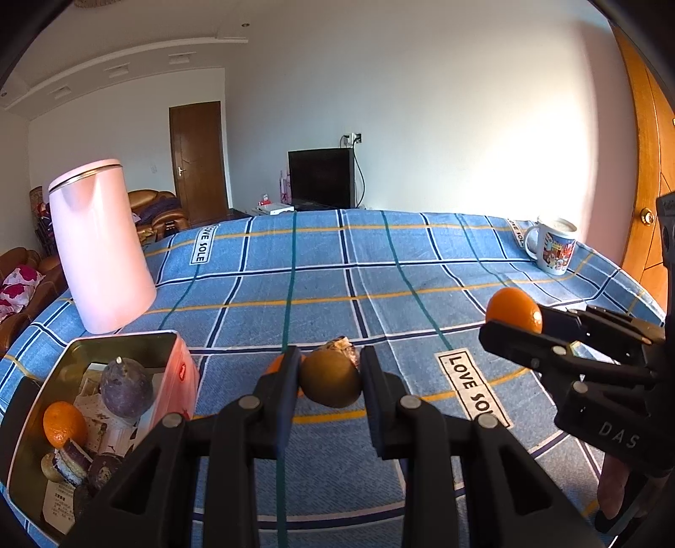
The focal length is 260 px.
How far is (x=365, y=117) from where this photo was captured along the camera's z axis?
56.53 inches

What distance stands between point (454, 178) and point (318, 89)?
4.501 ft

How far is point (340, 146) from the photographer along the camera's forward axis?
1.66 m

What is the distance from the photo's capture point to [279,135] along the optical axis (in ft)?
7.55

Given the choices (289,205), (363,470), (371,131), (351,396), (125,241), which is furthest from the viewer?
(289,205)

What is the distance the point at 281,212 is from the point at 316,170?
0.49 meters

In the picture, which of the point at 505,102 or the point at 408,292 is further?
the point at 505,102

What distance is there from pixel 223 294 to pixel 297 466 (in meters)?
0.25

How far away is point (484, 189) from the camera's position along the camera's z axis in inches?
41.65

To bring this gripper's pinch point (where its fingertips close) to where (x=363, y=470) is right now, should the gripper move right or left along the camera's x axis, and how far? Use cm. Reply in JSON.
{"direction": "right", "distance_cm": 2.1}

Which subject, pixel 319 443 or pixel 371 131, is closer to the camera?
pixel 319 443

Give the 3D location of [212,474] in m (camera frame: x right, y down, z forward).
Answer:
(-0.029, 0.047, 0.047)

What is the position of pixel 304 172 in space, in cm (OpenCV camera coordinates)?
(-19.9, -91.0, 187.6)

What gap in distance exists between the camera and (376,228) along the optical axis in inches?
16.50

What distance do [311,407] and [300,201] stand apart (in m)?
2.07

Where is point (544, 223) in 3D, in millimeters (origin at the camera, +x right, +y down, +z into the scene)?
(398, -121, 345)

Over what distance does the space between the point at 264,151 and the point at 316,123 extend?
3.593 feet

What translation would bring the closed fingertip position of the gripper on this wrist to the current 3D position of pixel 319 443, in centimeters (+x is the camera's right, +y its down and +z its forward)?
(-0.7, 6.9, 1.9)

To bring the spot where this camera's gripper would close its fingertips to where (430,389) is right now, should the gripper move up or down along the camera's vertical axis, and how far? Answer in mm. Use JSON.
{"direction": "down", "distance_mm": 46}

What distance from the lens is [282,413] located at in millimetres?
75

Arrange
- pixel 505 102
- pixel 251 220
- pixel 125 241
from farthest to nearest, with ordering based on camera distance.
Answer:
pixel 505 102 > pixel 251 220 > pixel 125 241

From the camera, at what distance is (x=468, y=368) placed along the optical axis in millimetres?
200

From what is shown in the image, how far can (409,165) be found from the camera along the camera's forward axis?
52.93 inches

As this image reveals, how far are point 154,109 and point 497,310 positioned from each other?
180.34 inches

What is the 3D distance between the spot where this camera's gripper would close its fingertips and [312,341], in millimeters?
114

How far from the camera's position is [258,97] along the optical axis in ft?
7.81
